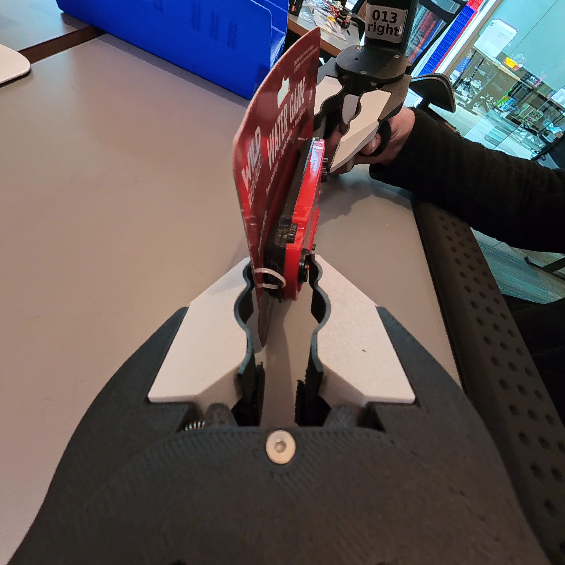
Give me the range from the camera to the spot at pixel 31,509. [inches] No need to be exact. It's 4 in away.
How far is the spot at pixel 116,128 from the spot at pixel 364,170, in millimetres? I'd say 342 mm.
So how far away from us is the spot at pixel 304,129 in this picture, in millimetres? Approximately 185 mm.
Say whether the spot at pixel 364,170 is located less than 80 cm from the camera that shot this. Yep
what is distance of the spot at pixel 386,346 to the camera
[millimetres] Around 76 mm.
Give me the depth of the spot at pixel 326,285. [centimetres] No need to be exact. Close to 10 cm.
